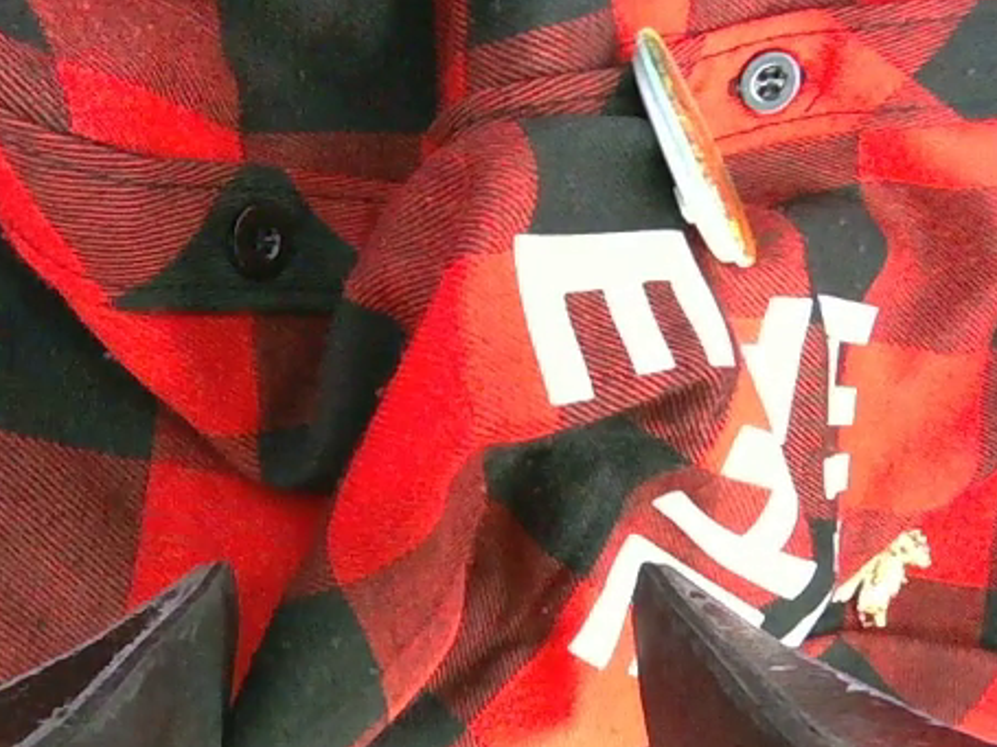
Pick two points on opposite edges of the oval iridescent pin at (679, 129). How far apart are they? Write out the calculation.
Actual size ≈ 4.1 cm
Edge pixels: (639, 29), (733, 263)
Apparent size = √((733 − 639)² + (263 − 29)²) = 252 px
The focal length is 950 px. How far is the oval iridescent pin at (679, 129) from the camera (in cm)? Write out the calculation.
Depth = focal length × actual size / apparent size = 950 × 4.1 / 252 = 15.5 cm
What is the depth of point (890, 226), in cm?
20.2
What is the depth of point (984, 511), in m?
0.242
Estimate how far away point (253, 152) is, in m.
0.161
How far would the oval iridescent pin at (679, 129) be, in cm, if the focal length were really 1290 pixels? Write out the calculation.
Depth = focal length × actual size / apparent size = 1290 × 4.1 / 252 = 21.0 cm
